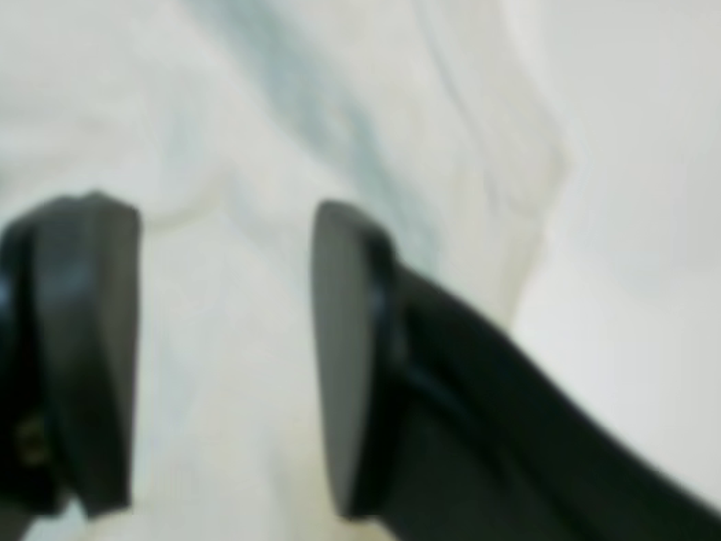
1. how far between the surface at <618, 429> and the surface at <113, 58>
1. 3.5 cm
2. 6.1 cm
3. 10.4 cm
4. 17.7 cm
4
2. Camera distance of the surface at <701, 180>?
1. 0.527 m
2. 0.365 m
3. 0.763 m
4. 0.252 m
4
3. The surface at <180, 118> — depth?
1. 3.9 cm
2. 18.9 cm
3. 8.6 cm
2
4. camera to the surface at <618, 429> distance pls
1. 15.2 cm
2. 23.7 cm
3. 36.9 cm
2
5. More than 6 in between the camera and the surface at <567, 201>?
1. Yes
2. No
1
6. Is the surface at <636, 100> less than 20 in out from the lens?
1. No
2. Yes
2
